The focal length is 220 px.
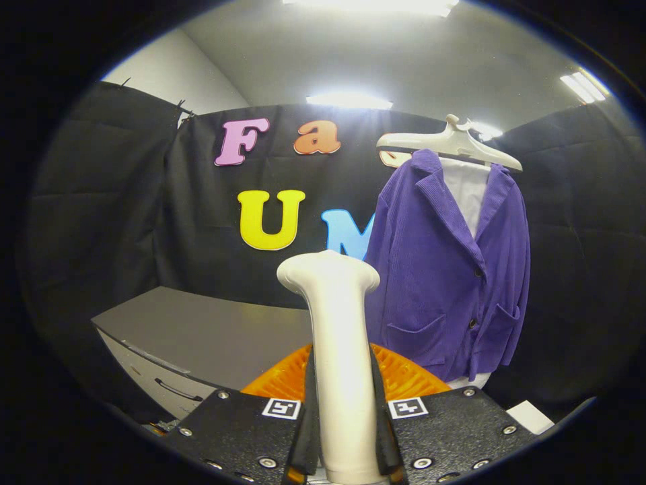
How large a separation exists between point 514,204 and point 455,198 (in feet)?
0.51

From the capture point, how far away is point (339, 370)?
0.09 metres

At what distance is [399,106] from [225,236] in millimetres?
3064

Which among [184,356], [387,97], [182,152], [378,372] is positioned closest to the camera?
[378,372]

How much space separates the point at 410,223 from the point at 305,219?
2.232ft

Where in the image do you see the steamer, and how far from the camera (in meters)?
(338, 323), 0.123 meters

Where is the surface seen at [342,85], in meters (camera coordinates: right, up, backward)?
(0.175, 2.344, -2.161)

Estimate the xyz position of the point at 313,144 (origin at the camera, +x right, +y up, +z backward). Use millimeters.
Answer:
(-57, 572, -1025)

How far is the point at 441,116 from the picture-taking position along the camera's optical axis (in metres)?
2.44

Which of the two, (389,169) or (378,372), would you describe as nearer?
(378,372)

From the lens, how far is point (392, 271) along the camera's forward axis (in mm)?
401

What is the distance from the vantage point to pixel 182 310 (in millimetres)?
428

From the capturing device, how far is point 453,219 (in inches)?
14.42

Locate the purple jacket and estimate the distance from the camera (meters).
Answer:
(453,269), 0.379 meters

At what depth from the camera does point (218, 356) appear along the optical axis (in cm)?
29.3

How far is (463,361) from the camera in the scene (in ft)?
1.16

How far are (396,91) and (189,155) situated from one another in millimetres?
2649

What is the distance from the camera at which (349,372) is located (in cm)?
8.9

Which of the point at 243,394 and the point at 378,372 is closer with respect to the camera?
the point at 243,394
